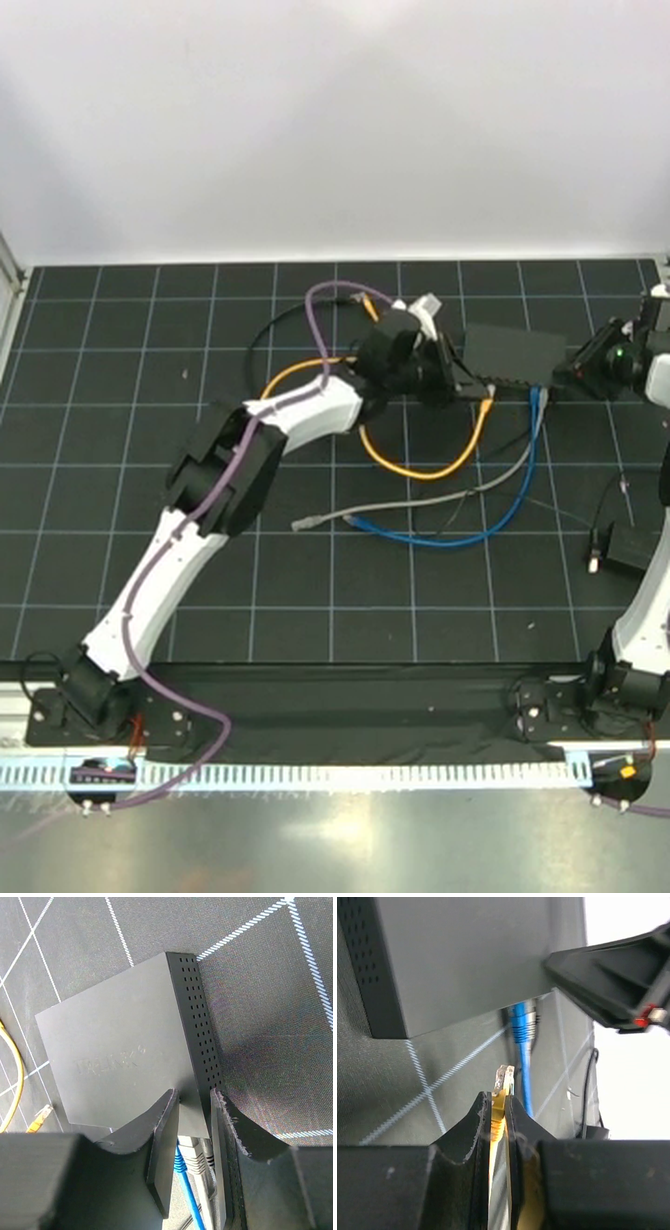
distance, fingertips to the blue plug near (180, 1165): 6 cm.
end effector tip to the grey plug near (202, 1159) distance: 5 cm.
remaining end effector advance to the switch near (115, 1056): 3 cm.
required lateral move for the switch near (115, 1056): Left.
